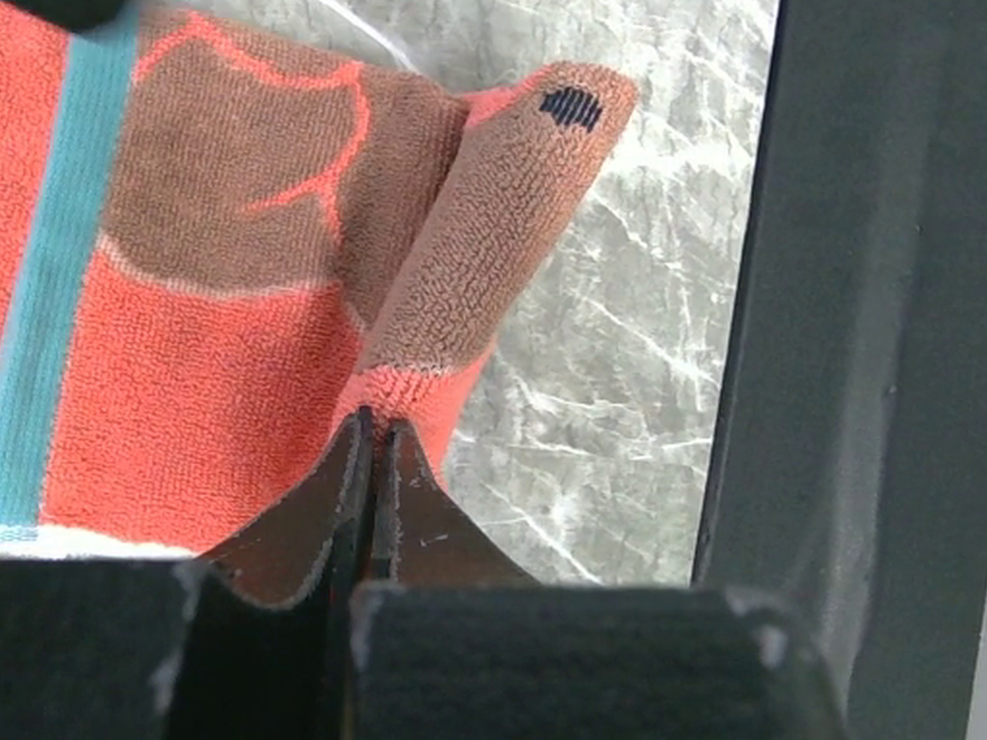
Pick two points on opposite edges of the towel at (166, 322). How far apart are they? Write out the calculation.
Real size ≈ 12.8 cm
Edges: (131, 541), (217, 20)
Apparent size = √((217 − 131)² + (541 − 20)²) = 528 px
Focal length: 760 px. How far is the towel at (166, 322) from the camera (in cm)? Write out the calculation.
Distance = focal length × real size / apparent size = 760 × 12.8 / 528 = 18.4 cm
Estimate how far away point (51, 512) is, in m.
0.18
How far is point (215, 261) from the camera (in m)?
0.18
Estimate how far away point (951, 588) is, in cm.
26.5
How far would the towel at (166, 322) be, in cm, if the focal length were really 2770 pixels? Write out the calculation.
Distance = focal length × real size / apparent size = 2770 × 12.8 / 528 = 67.2 cm
